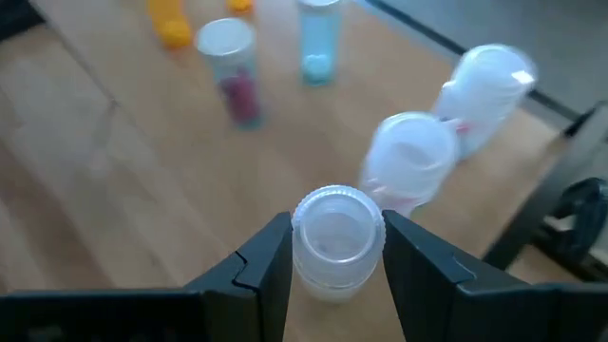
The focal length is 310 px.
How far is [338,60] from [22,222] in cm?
35.6

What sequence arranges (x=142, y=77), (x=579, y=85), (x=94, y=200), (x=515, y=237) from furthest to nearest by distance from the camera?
1. (x=579, y=85)
2. (x=94, y=200)
3. (x=142, y=77)
4. (x=515, y=237)

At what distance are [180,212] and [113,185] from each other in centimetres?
8.5

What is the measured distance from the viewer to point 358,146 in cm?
19.0

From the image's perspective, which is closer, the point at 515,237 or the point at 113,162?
the point at 515,237

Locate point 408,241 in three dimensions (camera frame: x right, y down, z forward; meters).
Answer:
(0.026, 0.019, 0.081)

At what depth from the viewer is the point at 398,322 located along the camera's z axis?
0.146 meters

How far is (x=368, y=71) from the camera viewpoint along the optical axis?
0.220 meters

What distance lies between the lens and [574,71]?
1.547 meters

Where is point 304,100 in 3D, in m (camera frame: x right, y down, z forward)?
(-0.004, -0.048, 0.207)

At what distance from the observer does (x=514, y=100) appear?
13.8 cm

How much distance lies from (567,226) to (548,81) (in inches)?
63.21

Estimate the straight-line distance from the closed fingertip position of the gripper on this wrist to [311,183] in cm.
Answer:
7.0

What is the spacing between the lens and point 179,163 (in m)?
0.183

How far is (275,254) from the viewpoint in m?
0.073

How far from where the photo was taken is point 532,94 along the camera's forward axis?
1470 millimetres

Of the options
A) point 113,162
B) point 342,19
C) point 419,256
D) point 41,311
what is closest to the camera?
point 41,311

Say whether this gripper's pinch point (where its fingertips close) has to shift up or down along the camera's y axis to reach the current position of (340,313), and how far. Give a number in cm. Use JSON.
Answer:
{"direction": "down", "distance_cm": 5.0}

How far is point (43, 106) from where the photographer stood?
1.260 feet

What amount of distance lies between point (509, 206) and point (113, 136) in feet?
1.320

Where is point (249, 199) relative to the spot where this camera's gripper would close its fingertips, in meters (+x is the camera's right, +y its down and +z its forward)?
(-0.044, -0.002, 0.064)

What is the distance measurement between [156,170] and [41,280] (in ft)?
0.472

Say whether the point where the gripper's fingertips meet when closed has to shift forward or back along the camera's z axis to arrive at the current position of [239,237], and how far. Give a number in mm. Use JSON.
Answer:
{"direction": "forward", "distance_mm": 54}

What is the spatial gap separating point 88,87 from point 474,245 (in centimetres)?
47.1

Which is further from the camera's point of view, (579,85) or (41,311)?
(579,85)

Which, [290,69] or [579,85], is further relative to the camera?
[579,85]

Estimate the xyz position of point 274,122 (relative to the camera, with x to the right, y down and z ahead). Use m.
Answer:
(-0.023, -0.031, 0.198)
